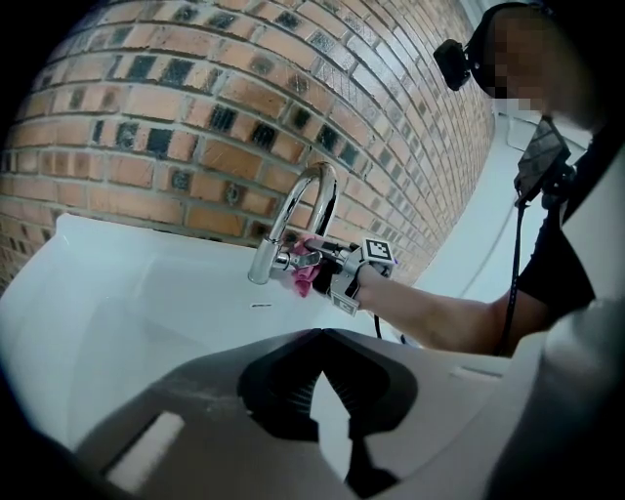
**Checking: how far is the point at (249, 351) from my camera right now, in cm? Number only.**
6.6

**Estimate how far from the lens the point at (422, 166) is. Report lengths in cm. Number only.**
41.5

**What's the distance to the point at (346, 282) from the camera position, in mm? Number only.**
260

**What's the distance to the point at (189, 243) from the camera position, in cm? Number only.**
25.1

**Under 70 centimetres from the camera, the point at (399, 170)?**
yes

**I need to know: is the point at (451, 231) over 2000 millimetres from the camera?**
no

